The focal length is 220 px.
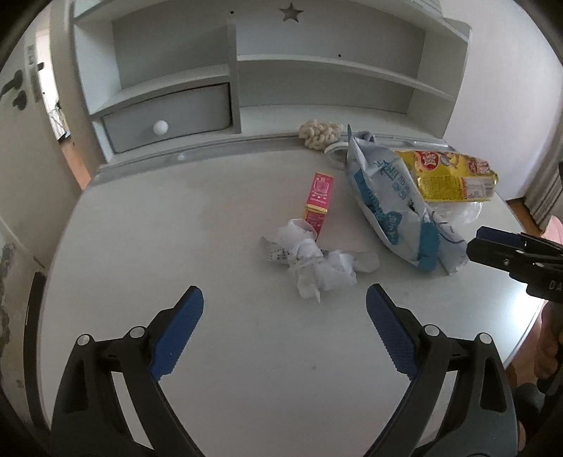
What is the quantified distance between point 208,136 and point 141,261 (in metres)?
0.235

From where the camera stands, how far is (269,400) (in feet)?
0.366

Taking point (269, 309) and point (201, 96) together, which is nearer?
point (269, 309)

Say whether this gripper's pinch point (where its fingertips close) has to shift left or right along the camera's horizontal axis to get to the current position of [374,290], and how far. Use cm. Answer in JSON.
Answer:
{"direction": "right", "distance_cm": 4.8}

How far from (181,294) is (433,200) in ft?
0.899

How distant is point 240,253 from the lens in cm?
18.7

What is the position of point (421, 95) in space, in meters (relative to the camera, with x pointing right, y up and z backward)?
(0.376, 0.361, -0.415)

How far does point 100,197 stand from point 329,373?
1.145ft

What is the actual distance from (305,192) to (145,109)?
28.8 centimetres

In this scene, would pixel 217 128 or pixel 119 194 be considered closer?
pixel 119 194

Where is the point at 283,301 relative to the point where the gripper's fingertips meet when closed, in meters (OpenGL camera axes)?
(0.001, -0.022, -0.031)

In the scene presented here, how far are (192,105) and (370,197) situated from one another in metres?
0.294

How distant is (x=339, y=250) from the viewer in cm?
19.2

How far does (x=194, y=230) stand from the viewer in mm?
201

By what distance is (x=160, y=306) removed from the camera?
0.489 feet

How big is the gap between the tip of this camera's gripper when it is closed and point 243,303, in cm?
4.7

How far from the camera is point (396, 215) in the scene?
0.168 metres

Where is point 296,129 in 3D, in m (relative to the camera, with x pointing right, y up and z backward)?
(0.024, 0.170, -0.344)

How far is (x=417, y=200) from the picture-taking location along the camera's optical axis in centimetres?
16.0

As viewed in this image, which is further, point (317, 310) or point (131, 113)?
point (131, 113)

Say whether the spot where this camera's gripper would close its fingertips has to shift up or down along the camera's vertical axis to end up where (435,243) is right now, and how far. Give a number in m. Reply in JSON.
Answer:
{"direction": "up", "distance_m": 0.023}

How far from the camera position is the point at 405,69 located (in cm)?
38.4

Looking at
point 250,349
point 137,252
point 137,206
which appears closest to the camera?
point 250,349

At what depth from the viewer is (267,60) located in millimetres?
242

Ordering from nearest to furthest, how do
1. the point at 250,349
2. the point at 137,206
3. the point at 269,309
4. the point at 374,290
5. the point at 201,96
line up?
the point at 374,290 < the point at 250,349 < the point at 269,309 < the point at 137,206 < the point at 201,96

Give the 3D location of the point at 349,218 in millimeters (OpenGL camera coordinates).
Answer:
(70, 10, -219)

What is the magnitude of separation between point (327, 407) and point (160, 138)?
420 mm
